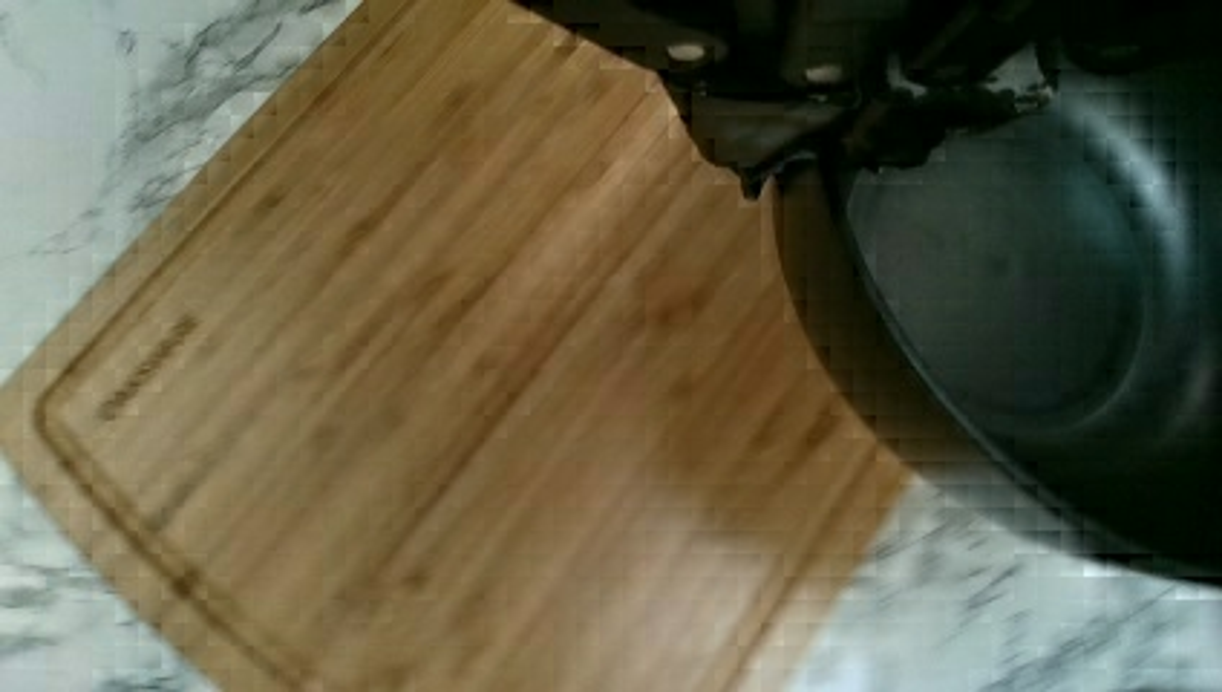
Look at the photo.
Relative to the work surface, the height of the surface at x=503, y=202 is 0.016 m.
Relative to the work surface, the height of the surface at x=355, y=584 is 0.018 m.
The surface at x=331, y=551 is 0.018 m above the work surface.
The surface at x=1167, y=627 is 0.000 m above the work surface.
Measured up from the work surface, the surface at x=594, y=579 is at 0.016 m.
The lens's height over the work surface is 0.349 m.
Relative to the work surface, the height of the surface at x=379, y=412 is 0.017 m.
